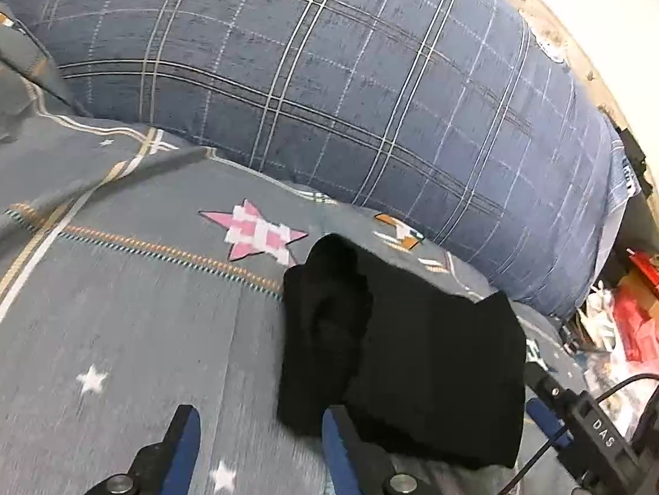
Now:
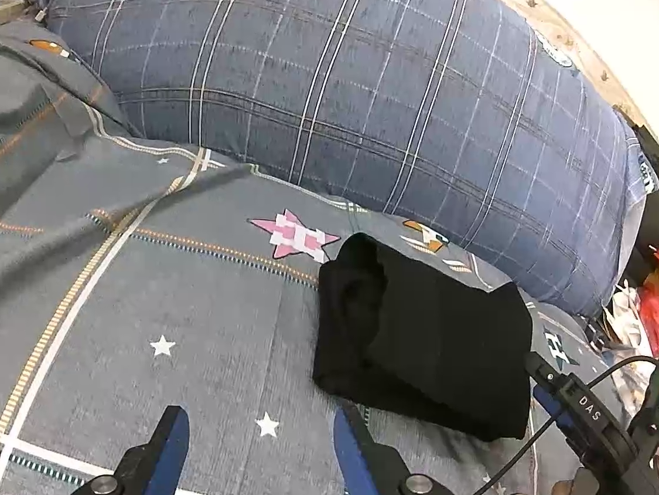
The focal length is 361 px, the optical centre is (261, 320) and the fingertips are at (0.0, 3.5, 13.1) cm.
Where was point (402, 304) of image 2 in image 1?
[389, 326]
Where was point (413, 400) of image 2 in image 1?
[394, 438]
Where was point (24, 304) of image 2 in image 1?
out of view
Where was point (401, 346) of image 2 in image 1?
[385, 379]
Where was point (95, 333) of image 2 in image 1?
[12, 364]
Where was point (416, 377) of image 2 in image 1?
[400, 414]
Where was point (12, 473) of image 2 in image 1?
out of view
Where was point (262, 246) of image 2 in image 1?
[215, 245]
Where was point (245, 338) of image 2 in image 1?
[193, 367]
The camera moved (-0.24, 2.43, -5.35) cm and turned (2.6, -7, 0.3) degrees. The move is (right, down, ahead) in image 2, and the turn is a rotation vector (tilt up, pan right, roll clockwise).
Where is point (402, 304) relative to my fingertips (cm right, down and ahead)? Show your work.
In image 1: (389, 326)
Lens distortion: too large to triangulate
Estimated depth ≈ 26.2 cm
Right of the camera ≈ 10.9 cm
Down from the camera ≈ -1.2 cm
Offset = (right, down, depth) − fingertips = (10.9, -1.2, 26.2) − (0.0, 3.5, 13.1) = (10.9, -4.7, 13.1) cm
If I closed now, would that point be between the fingertips? no
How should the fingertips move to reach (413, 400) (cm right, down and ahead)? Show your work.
In image 1: (394, 438)
Lens distortion: noticeable, but triangulation still works here
With the camera's turn undone = (394, 438) rotated by (-2.6, 7, -0.3) degrees = (450, 463)
Parallax in y = 463 − 400 = 63 px
Pixels from centre = 463 − 320 = 143 px
Depth = (focal length × move down − pixels from centre × move ahead) ÷ parallax = (361 × 2.43 − 143 × (-5.35)) ÷ 63 = (877.23 − (-765.05)) ÷ 63 = 1642.28 ÷ 63 = 26.1 cm
Right of the camera ≈ 11.9 cm
Down from the camera ≈ 6.3 cm
Offset = (right, down, depth) − fingertips = (11.9, 6.3, 26.1) − (0.0, 3.5, 13.1) = (11.9, 2.8, 13.0) cm
If I closed now, would that point be between the fingertips? no
